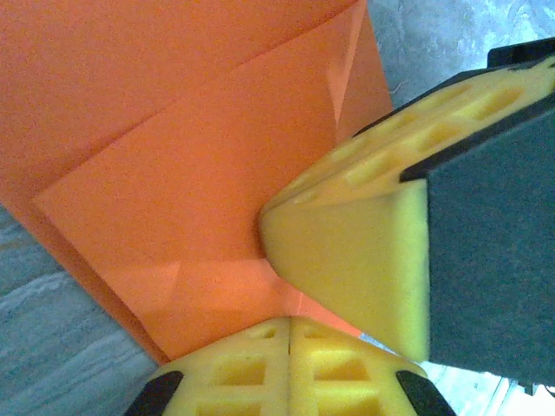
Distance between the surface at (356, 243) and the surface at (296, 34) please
5.4 cm.

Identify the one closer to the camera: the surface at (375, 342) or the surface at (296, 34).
The surface at (296, 34).

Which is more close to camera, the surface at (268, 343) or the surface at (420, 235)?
The surface at (420, 235).

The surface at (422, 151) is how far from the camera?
6.3 cm.

